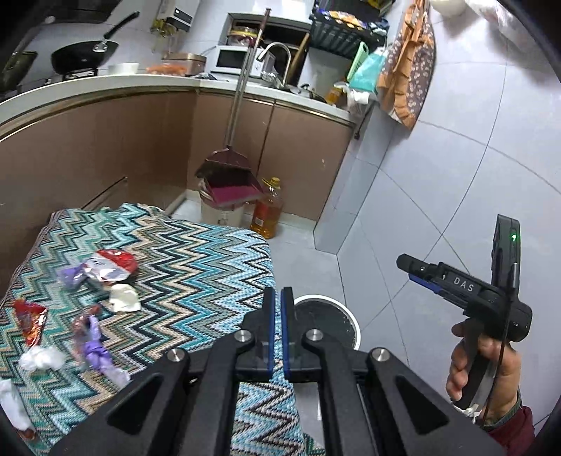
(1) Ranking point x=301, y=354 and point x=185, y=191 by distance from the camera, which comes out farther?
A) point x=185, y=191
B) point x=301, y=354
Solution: A
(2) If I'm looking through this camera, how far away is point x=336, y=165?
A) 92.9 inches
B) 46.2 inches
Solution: B
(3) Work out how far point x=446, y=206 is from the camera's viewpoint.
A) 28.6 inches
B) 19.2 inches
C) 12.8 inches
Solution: B
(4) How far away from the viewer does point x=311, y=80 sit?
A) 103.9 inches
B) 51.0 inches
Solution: B
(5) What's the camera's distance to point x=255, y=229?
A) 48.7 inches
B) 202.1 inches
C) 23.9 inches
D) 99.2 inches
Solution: A
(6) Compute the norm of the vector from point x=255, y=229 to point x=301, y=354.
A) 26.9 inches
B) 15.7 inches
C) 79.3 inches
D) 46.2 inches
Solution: D
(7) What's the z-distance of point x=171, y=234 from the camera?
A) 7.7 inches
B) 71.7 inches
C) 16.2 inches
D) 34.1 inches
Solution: C
